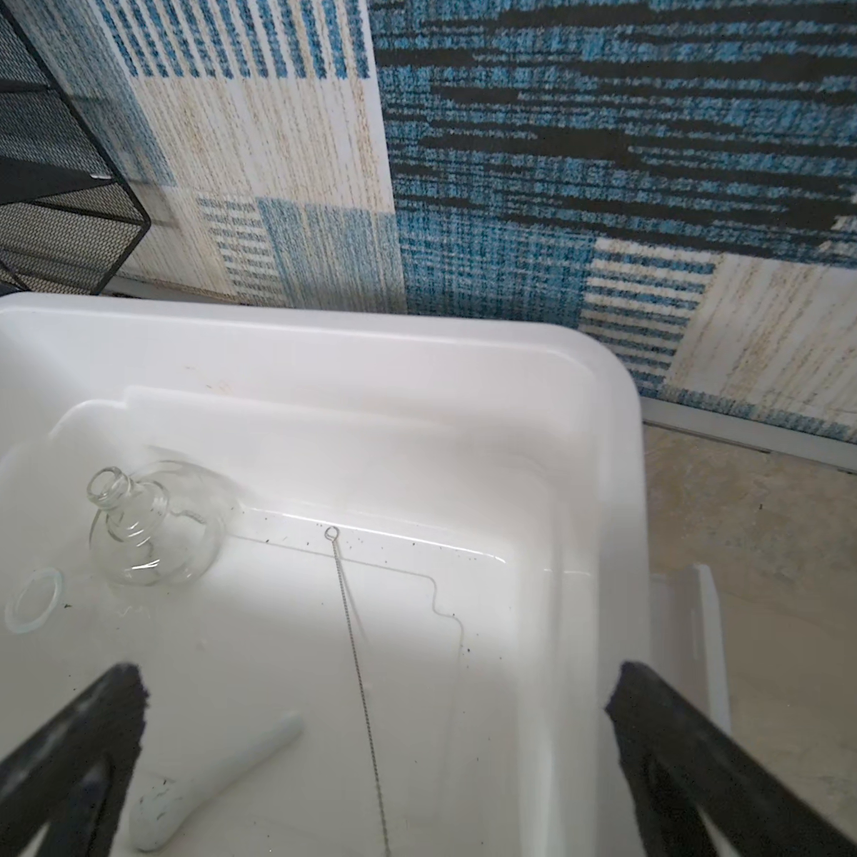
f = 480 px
* **alignment offset from the gripper axis to the white pestle @ (213, 779) (centimetres; positive means right and down):** -9.1, 20.1
* **the white pestle @ (213, 779) forward offset from the jaw tips along the tool axis (centimetres):** 9.6
